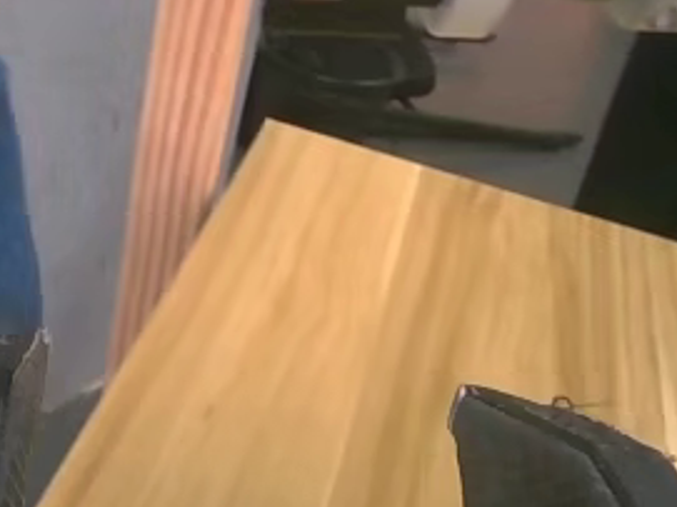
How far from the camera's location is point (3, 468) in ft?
0.23

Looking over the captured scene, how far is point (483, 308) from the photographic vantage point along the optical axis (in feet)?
1.73

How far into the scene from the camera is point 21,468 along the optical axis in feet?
0.26

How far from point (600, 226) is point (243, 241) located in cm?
20.8

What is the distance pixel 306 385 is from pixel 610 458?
0.39 metres

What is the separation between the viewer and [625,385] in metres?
0.49

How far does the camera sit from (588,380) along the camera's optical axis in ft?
1.61

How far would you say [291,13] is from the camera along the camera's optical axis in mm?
185

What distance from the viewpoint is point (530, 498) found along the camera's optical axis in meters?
0.09

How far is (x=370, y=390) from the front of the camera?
1.533ft

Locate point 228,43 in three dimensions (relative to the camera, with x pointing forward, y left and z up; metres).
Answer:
(0.615, 0.069, 0.128)

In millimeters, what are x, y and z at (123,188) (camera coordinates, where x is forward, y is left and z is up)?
(699, 154, 46)

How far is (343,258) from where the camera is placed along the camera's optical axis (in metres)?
0.56

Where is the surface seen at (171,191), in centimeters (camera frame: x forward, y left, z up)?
(67.6, 11.5, 4.3)

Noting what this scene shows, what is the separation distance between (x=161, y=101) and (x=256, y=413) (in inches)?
10.99
